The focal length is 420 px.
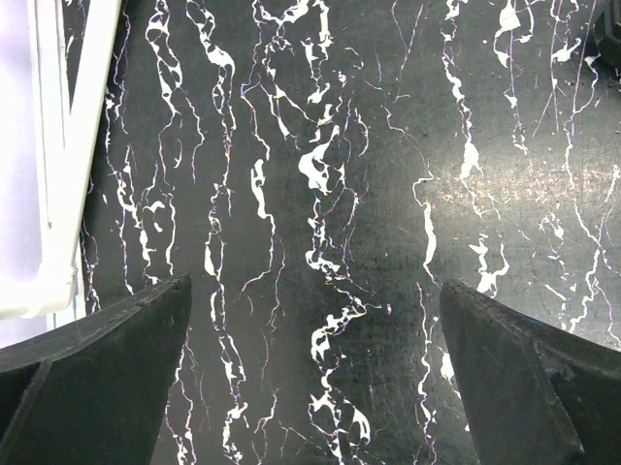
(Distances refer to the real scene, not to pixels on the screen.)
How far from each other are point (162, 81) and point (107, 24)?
7.6 cm

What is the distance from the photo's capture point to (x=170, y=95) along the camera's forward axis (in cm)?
40.2

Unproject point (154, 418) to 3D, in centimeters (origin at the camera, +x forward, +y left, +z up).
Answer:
(12.0, 4.5, -5.4)

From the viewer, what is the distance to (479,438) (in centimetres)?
11.2

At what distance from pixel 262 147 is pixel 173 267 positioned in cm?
14.2

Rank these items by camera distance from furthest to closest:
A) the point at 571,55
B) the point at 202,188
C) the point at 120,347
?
the point at 202,188, the point at 571,55, the point at 120,347

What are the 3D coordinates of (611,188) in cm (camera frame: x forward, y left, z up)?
(29.2, -21.6, 3.2)

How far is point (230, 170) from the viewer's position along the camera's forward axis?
0.382 metres

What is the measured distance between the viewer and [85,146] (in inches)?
16.29

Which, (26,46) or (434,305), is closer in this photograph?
(434,305)

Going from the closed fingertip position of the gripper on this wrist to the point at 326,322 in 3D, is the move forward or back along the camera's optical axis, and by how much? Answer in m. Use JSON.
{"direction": "forward", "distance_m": 0.206}

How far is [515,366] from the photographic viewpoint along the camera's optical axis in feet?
0.299

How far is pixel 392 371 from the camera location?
1.110 ft

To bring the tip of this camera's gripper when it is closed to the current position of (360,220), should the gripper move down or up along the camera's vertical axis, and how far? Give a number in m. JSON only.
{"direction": "up", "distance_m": 0.029}

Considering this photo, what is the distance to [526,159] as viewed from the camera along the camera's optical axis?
30.9 cm

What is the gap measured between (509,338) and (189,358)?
35.3 centimetres

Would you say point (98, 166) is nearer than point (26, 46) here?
Yes

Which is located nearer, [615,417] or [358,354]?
[615,417]

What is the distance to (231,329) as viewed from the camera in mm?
382

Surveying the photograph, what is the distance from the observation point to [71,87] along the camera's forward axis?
0.437 meters

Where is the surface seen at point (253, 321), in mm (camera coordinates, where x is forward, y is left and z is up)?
(375, 50, -79)

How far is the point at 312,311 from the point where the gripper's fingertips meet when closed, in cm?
21.5

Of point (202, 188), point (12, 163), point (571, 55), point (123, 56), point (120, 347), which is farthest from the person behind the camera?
point (12, 163)

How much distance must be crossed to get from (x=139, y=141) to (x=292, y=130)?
0.159 m

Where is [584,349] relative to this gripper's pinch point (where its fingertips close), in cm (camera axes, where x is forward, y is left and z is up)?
(-6.6, -5.5, -0.5)

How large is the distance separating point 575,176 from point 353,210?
0.167 m

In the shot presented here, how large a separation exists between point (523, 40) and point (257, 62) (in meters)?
0.217
